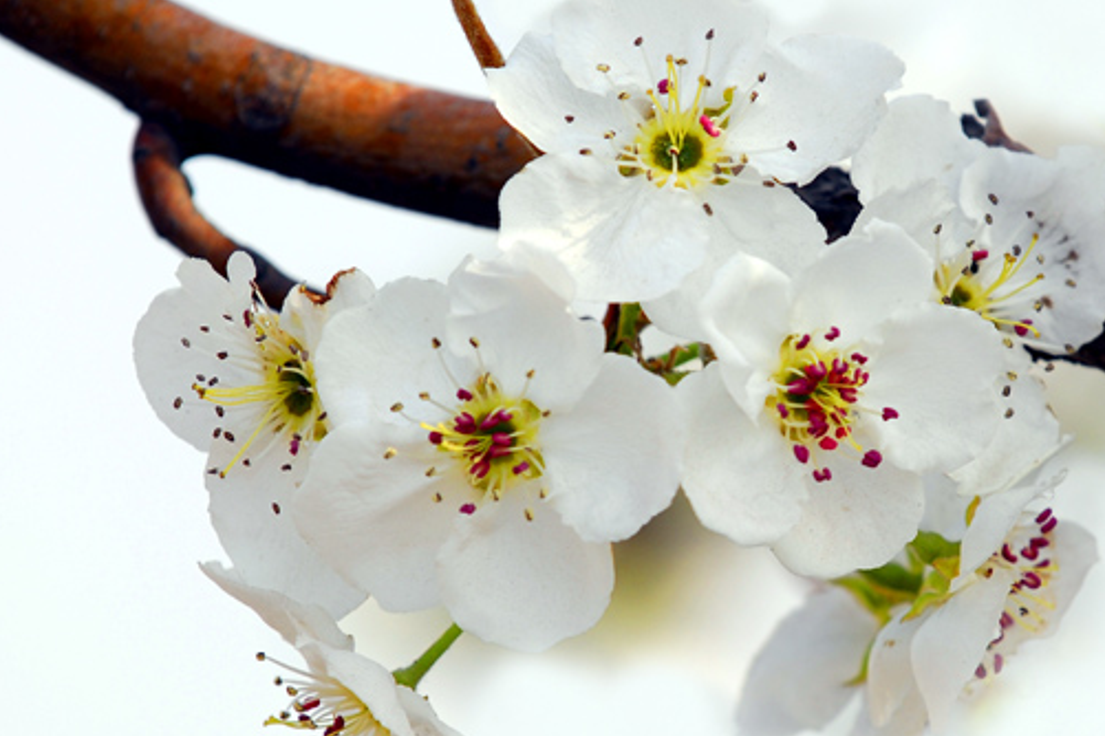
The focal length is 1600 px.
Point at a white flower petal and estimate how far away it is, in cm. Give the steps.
Position in the image: (656, 12)
Endpoints: (554, 14), (762, 9)
Size in pixels = √((762 − 554)² + (14 − 9)²) = 208 px
Real size ≈ 1.5 cm
Distance from the camera = focal length × real size ÷ size in pixels = 1600 × 1.5 ÷ 208 = 11.5 cm
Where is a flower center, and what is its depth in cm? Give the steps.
Position in the image: (1022, 591)
Endpoints: (998, 675), (1046, 507)
Size in pixels = √((1046 − 998)² + (675 − 507)²) = 175 px
Real size ≈ 1.5 cm
Distance from the camera = focal length × real size ÷ size in pixels = 1600 × 1.5 ÷ 175 = 13.7 cm
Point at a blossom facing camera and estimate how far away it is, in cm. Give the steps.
Position in the image: (673, 120)
Endpoints: (501, 203), (876, 45)
Size in pixels = √((876 − 501)² + (203 − 45)²) = 407 px
Real size ≈ 3.0 cm
Distance from the camera = focal length × real size ÷ size in pixels = 1600 × 3.0 ÷ 407 = 11.8 cm
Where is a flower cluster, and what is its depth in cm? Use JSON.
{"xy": [717, 415], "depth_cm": 10.8}
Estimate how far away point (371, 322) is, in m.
0.109
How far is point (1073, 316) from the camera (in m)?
0.130
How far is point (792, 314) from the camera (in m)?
0.109
